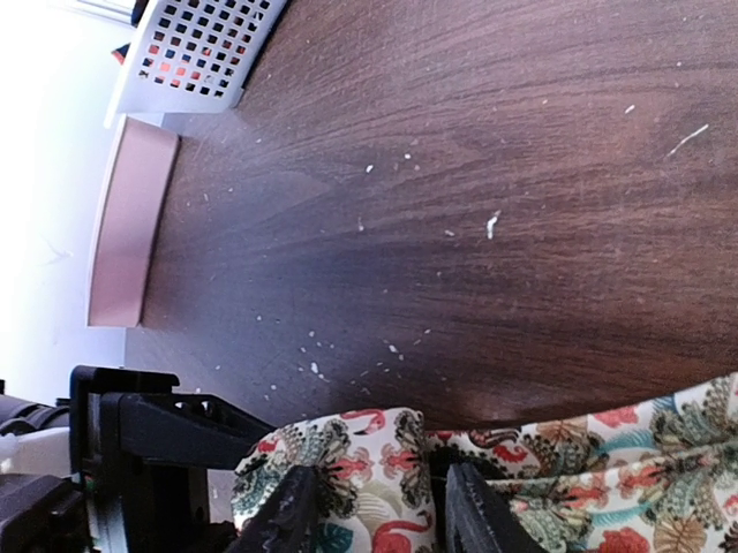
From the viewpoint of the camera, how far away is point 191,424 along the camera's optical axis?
111 mm

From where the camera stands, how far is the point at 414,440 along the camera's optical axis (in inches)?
3.71

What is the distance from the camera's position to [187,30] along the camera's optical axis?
8.83 inches

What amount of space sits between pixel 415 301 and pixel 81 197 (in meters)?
0.753

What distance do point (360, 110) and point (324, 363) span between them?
0.117 metres

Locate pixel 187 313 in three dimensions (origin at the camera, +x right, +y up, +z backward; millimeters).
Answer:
(-167, -35, -323)

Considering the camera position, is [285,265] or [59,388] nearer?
[285,265]

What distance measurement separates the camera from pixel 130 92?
228 mm

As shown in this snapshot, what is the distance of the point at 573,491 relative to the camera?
0.249ft

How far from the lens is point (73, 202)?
0.585 metres

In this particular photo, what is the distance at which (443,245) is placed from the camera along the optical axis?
12.9 cm

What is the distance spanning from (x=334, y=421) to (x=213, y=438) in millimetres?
46

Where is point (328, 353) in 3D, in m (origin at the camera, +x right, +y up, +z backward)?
(-0.020, -0.034, -0.166)

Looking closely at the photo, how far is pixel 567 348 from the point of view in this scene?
93mm

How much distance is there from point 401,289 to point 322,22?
19.2cm

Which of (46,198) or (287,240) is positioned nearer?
(287,240)
